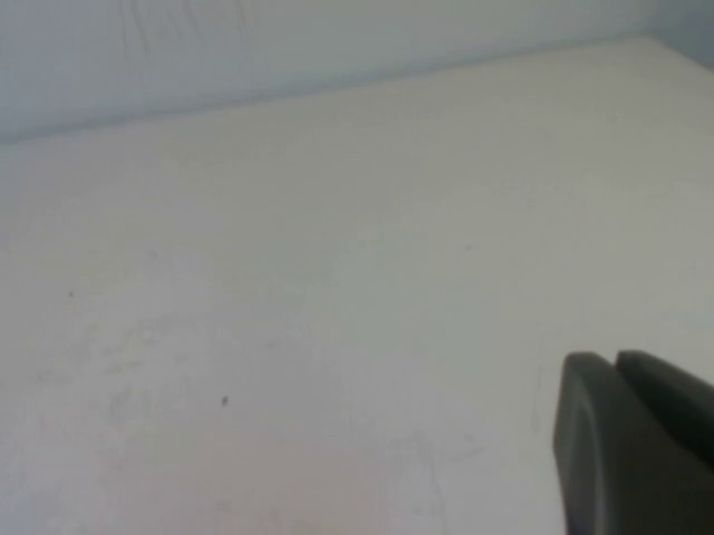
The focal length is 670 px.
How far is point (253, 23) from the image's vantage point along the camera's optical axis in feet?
2.280

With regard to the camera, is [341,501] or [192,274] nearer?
[341,501]

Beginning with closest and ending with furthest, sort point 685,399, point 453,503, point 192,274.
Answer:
1. point 685,399
2. point 453,503
3. point 192,274

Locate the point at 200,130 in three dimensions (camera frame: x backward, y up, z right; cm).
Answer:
(-72.8, 16.2, -16.6)

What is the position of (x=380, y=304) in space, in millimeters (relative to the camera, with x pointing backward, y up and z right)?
(-417, -14, 16)

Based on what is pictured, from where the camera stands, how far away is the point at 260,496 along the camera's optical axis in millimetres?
305

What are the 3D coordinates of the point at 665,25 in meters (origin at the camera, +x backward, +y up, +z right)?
(-0.765, 0.289, 0.348)

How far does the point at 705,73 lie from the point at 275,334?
0.507 metres

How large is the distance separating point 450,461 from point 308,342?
123mm

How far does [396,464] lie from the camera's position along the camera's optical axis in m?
0.309

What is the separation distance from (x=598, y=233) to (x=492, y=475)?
219 mm

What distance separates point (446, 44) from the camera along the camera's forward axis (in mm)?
739

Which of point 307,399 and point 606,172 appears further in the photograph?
point 606,172

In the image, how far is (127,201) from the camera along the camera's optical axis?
0.604 meters

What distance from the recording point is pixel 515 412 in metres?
0.325

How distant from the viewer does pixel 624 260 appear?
16.56 inches

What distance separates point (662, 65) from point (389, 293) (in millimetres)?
444

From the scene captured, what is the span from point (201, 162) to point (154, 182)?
51mm

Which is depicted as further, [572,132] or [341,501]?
[572,132]

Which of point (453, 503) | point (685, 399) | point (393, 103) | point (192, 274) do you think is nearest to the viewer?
point (685, 399)

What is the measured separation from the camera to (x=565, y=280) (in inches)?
16.20

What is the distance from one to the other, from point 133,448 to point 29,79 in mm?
507

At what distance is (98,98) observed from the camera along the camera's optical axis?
2.351ft
